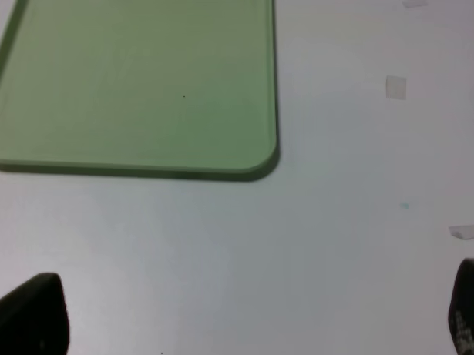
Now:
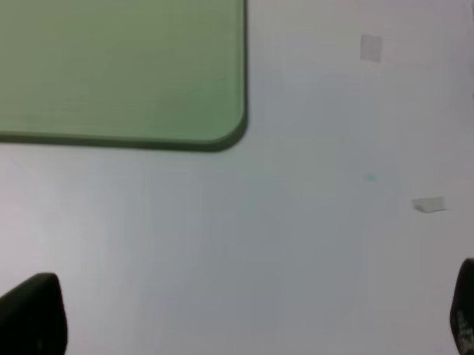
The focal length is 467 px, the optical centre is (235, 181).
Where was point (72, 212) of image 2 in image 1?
[112, 237]
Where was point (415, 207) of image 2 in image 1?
[452, 234]
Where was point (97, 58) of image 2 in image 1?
[139, 100]
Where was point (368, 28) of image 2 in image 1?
[391, 70]
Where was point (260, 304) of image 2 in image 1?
[297, 329]
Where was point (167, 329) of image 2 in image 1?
[203, 353]
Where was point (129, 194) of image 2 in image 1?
[167, 220]
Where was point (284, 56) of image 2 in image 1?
[313, 96]
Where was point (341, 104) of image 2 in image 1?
[370, 137]
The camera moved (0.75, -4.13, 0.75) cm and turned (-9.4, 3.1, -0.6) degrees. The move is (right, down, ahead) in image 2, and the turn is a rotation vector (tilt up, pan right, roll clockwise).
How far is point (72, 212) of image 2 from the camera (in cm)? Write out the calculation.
In image 1: (112, 237)
Lens distortion: small
Without the rotation = (112, 237) rotated by (9.4, -3.1, 0.6) degrees = (85, 159)
Shift in y = 159 - 212 = -53 px
Pixels from centre = 159 - 181 = -22 px
Depth = (focal length * move down - pixels from centre * move ahead) / shift = (467 * (-4.13) - (-22) * 0.75) / (-53) = (-1928.71 - (-16.5)) / (-53) = -1912.21 / (-53) = 36.1 cm
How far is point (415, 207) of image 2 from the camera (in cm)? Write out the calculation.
In image 1: (452, 234)
Lens distortion: small
Without the rotation = (452, 234) rotated by (9.4, -3.1, 0.6) degrees = (421, 159)
Shift in y = 159 - 207 = -48 px
Pixels from centre = 159 - 181 = -22 px
Depth = (focal length * move down - pixels from centre * move ahead) / shift = (467 * (-4.13) - (-22) * 0.75) / (-48) = (-1928.71 - (-16.5)) / (-48) = -1912.21 / (-48) = 39.8 cm
